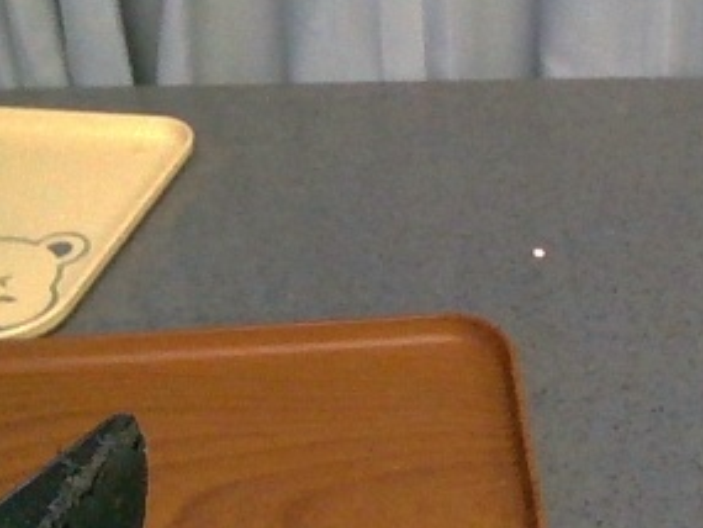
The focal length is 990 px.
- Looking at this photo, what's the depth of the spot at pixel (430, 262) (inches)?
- 21.0 in
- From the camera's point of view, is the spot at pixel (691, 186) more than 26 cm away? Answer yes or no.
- Yes
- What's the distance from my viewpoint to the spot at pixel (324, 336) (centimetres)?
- 47.7 cm
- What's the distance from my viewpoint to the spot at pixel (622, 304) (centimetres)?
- 48.8 cm
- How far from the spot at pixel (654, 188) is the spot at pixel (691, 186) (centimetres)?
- 2.3 cm
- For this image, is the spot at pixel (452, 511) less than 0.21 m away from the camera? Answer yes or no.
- No
